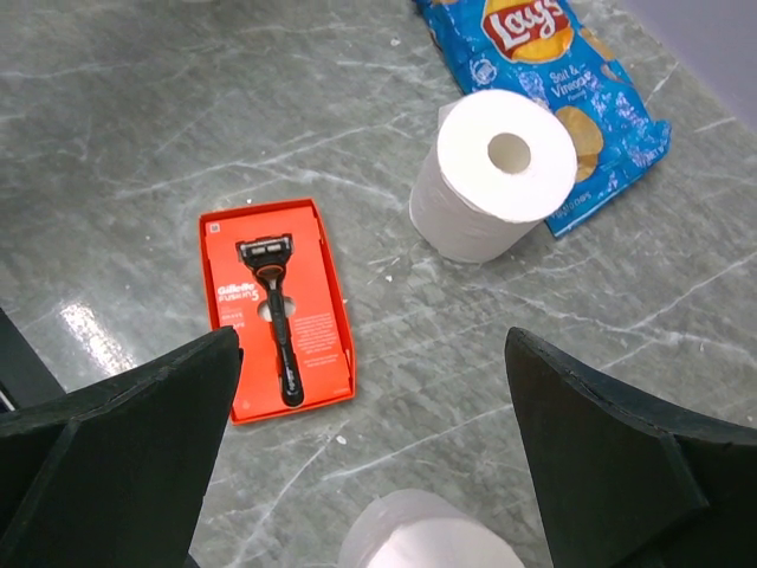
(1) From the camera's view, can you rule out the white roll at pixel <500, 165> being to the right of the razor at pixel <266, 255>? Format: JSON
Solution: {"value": "no"}
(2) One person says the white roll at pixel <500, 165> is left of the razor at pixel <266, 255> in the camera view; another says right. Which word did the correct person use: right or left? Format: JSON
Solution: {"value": "right"}
